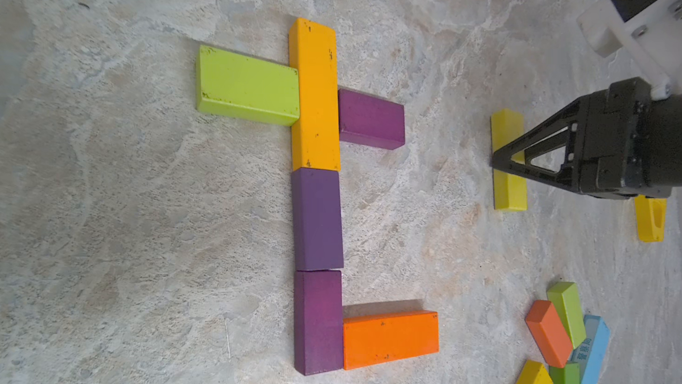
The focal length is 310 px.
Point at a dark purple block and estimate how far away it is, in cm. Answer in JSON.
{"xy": [371, 118], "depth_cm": 21.8}
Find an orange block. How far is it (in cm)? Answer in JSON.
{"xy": [381, 338], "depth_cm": 21.1}
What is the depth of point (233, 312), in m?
0.180
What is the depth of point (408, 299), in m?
0.241
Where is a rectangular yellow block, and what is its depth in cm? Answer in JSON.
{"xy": [313, 39], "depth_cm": 19.9}
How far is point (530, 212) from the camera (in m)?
0.322
